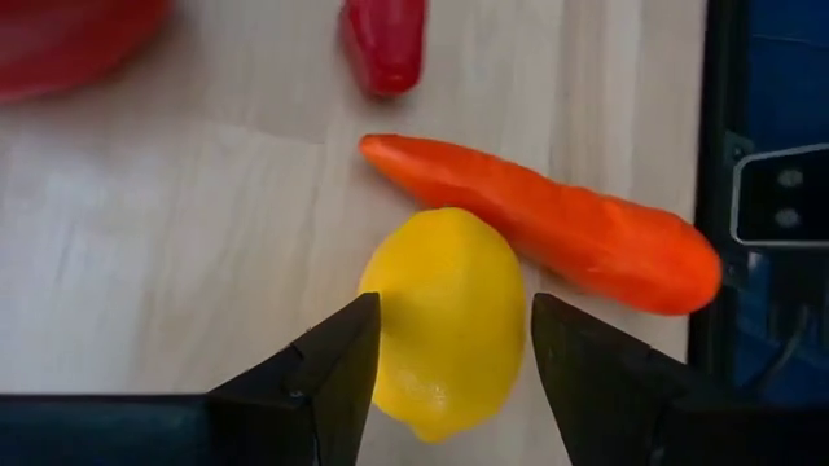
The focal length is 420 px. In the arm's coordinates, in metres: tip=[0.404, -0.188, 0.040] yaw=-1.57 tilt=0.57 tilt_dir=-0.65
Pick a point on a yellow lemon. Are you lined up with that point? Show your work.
Yellow lemon: at (444, 322)
Spot straight below the gripper: (456, 309)
Offset right in the image ≈ -0.003 m
Offset up in the image ≈ -0.003 m
Image right, in the arm's axes = (cos(yaw), sin(yaw)) = (cos(-1.57), sin(-1.57)) = (0.001, -1.000)
Image up, in the arm's axes = (-sin(yaw), cos(yaw)) = (1.000, 0.001)
Move = offset right · image right + offset up · image up = -0.003 · (0.001, -1.000) + (-0.003) · (1.000, 0.001) = (-0.003, 0.003) m
New position = tip + move = (0.404, -0.188) + (-0.003, 0.003) = (0.401, -0.185) m
Distance to move = √((-0.003)² + 0.003²) = 0.004 m
Lined up (within 0.02 m)? 0.004 < 0.02, so yes
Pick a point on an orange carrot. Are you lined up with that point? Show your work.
Orange carrot: at (557, 227)
Spot straight below the gripper: (456, 309)
Offset right in the image ≈ 0.049 m
Offset up in the image ≈ 0.026 m
Image right, in the arm's axes = (cos(yaw), sin(yaw)) = (cos(-1.57), sin(-1.57)) = (0.001, -1.000)
Image up, in the arm's axes = (-sin(yaw), cos(yaw)) = (1.000, 0.001)
Move = offset right · image right + offset up · image up = 0.049 · (0.001, -1.000) + 0.026 · (1.000, 0.001) = (0.026, -0.049) m
New position = tip + move = (0.404, -0.188) + (0.026, -0.049) = (0.430, -0.237) m
Distance to move = √(0.026² + (-0.049)²) = 0.055 m
Lined up (within 0.02 m)? 0.055 ≥ 0.02, so no
